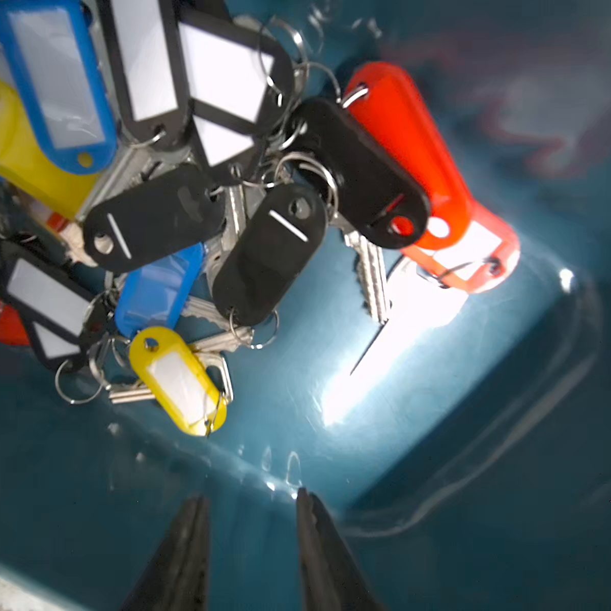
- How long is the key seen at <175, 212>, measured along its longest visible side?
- Lengthwise, the key seen at <175, 212> comes in at around 4.4 cm.
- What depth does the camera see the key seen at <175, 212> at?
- The range from the camera to the key seen at <175, 212> is 10.8 cm.
